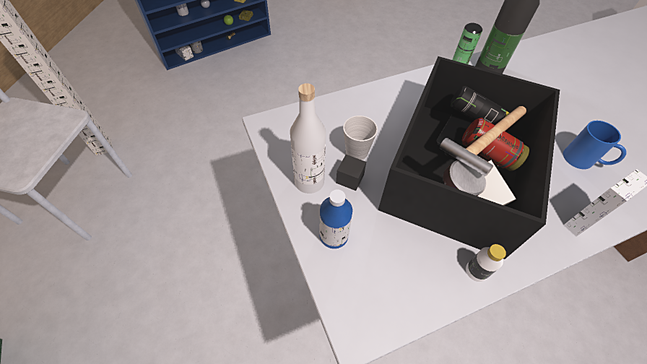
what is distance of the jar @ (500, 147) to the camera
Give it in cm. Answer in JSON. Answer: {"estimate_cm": 80.6}
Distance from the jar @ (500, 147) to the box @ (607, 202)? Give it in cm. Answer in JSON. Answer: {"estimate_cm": 23.1}
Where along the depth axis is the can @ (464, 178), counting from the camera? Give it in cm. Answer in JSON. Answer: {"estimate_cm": 73.0}
